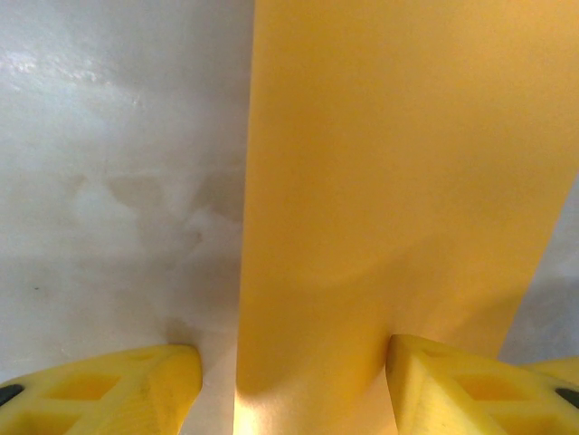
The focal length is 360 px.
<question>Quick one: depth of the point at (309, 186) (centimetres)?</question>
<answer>6.9 cm</answer>
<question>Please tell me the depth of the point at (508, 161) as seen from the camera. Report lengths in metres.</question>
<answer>0.080 m</answer>
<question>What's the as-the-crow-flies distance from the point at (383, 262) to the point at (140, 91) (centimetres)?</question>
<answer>6.1 cm</answer>
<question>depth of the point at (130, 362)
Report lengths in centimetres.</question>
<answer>7.3 cm</answer>
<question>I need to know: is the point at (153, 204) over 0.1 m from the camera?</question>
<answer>no</answer>
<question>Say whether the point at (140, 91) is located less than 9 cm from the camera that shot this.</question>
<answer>yes</answer>
